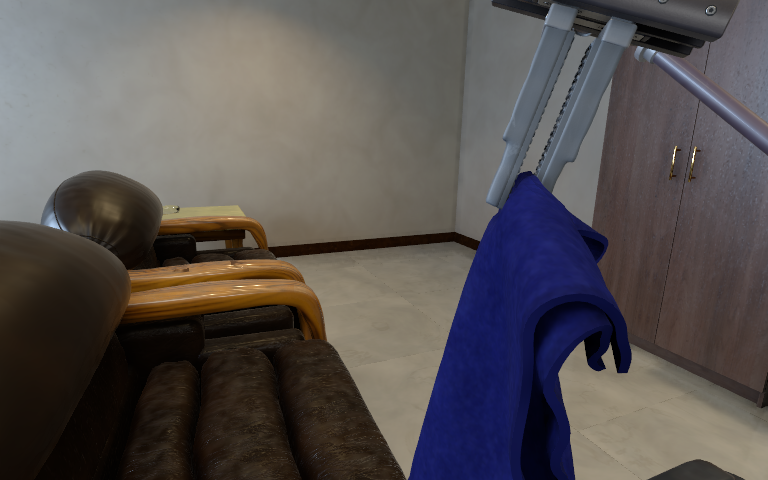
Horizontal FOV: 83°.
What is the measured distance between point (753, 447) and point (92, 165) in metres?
4.275

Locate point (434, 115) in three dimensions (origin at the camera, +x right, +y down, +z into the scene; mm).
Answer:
(517, -1275, 4451)

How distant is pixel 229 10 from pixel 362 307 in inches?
102.56

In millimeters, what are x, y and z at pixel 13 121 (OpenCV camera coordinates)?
(-2642, -845, 3098)

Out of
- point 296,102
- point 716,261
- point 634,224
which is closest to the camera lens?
point 716,261

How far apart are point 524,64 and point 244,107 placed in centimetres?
241.4

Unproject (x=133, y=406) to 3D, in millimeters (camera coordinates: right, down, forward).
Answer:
(-754, 501, 1308)

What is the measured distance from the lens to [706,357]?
2122 mm

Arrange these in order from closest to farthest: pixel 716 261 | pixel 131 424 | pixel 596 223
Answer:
pixel 131 424, pixel 716 261, pixel 596 223

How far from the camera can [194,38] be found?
3.436 meters

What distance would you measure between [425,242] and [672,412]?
3.037m

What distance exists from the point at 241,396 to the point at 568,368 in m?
1.725

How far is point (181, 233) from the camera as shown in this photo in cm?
254.0

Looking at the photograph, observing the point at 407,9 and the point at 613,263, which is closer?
the point at 613,263

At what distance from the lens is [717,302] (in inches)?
81.04

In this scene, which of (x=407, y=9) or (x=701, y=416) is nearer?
(x=701, y=416)

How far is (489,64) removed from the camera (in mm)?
4121

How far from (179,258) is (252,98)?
1.790 meters

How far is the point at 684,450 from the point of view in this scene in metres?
1.673

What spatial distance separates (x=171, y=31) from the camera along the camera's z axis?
336.4cm

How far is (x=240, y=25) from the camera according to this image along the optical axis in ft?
11.639

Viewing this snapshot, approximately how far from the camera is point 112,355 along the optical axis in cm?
120.5

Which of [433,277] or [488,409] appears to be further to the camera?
[433,277]
